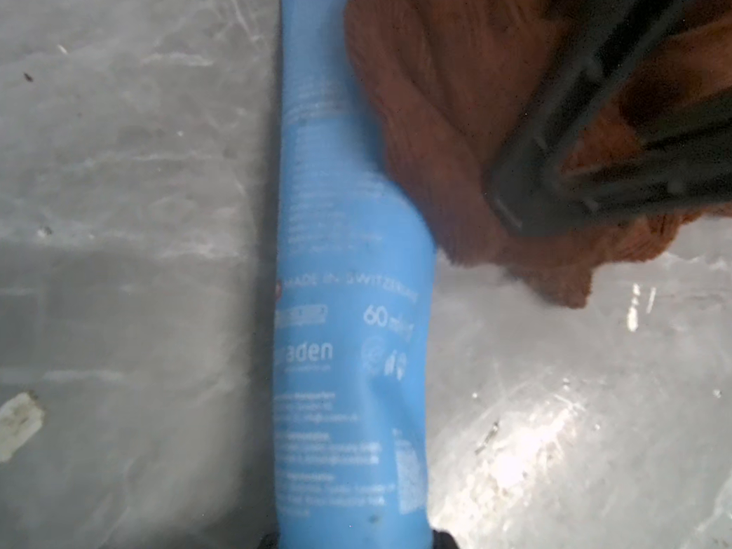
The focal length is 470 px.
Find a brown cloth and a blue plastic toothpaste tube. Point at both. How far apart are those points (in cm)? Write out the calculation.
Brown cloth: pixel (465, 2), depth: about 8.9 cm
Blue plastic toothpaste tube: pixel (353, 236), depth: about 9.3 cm
Difference in the image plane: about 4.6 cm
Depth difference = 9.3 - 8.9 = 0.4 cm
Total distance = sqrt(difference in the image plane^2 + depth difference^2) = sqrt(4.6^2 + 0.4^2) = 4.6 cm
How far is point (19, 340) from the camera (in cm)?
9.6
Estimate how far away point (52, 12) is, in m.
0.110
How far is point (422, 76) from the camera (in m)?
0.095
